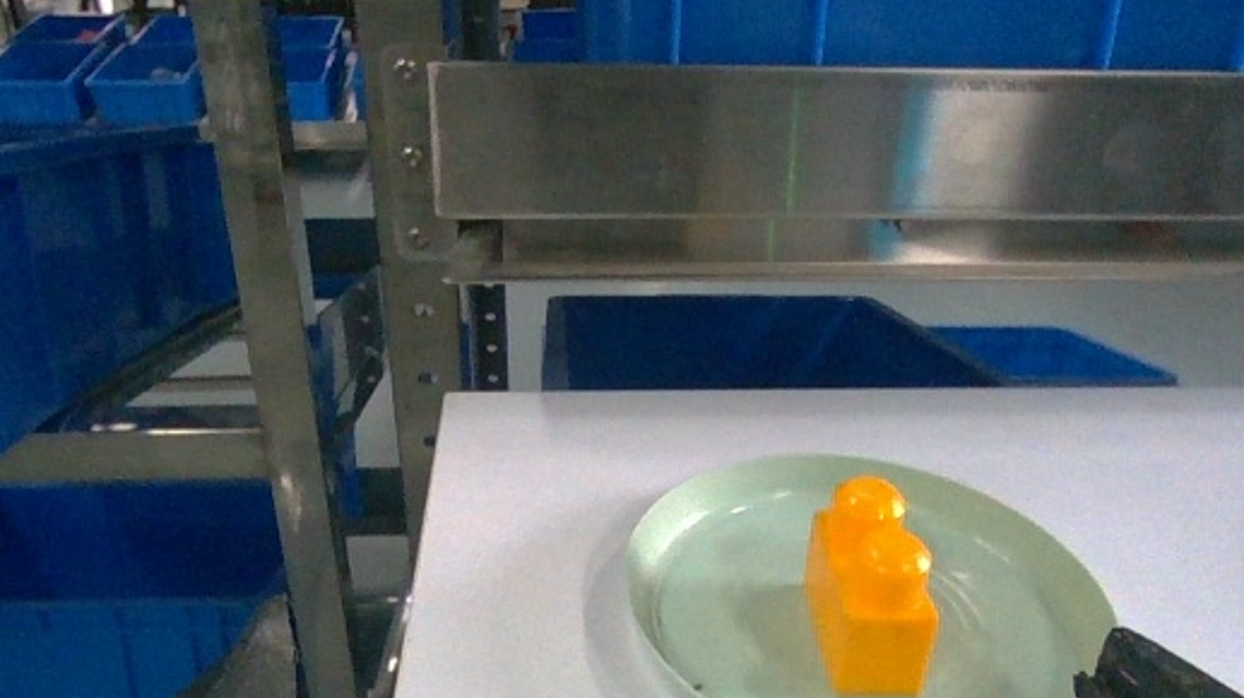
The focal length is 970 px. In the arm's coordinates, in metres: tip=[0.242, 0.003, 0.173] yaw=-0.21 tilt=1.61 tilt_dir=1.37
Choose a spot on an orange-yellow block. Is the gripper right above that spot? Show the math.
Orange-yellow block: pixel (867, 566)
Where the gripper would land: below the image
Offset right in the image ≈ 0.082 m
Offset up in the image ≈ 0.188 m
Image right, in the arm's axes = (cos(yaw), sin(yaw)) = (cos(-0.21), sin(-0.21)) = (0.978, -0.208)
Image up, in the arm's axes = (-sin(yaw), cos(yaw)) = (0.208, 0.978)
Move = offset right * image right + offset up * image up = 0.082 * (0.978, -0.208) + 0.188 * (0.208, 0.978) = (0.119, 0.167) m
Target = tip + move = (0.242, 0.003) + (0.119, 0.167) = (0.361, 0.170) m
Length of the move = sqrt(0.119^2 + 0.167^2) = 0.205 m
Lined up (within 0.02 m)? 0.205 >= 0.02, so no
